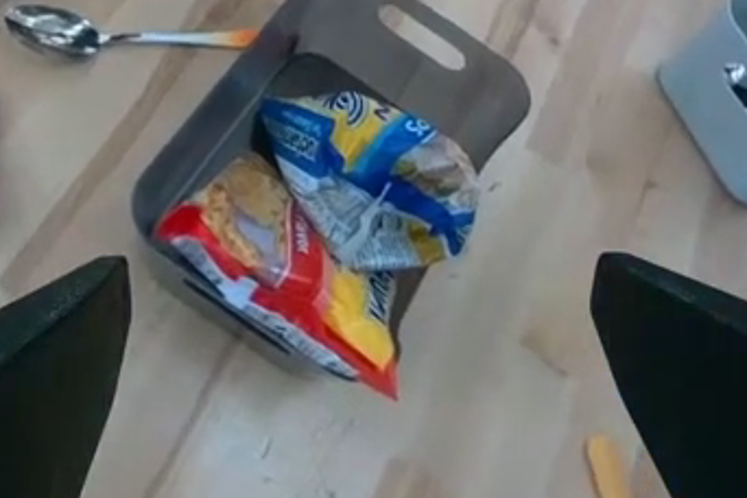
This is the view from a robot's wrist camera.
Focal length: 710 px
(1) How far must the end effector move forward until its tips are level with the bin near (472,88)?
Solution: 29.8 cm
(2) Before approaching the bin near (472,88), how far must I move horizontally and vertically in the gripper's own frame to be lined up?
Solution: 8.7 cm to the right, 4.5 cm down
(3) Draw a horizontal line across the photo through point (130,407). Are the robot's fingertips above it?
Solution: yes
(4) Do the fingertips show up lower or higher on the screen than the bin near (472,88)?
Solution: lower
